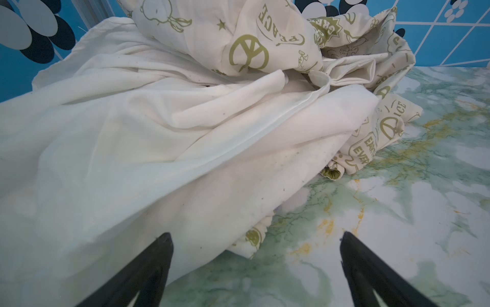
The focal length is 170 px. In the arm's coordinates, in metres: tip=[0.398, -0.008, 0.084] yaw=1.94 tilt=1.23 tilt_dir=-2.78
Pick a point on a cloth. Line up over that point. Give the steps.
Cloth: at (136, 154)
Going straight down, the gripper lands at: (253, 255)
Gap right in the picture: about -0.081 m
Gap up in the picture: about 0.048 m
Picture right, in the arm's axes = (cos(yaw), sin(yaw)) = (cos(1.94), sin(1.94)) = (-0.361, 0.933)
Picture up, in the arm's axes = (-sin(yaw), cos(yaw)) = (-0.933, -0.361)
Move = gap right * picture right + gap up * picture up = -0.081 * (-0.361, 0.933) + 0.048 * (-0.933, -0.361) = (-0.016, -0.093) m
Goal = tip + move = (0.398, -0.008) + (-0.016, -0.093) = (0.382, -0.101) m
Distance to move = sqrt((-0.016)^2 + (-0.093)^2) = 0.094 m
Lined up before the move (within 0.02 m)? 0.094 >= 0.02, so no
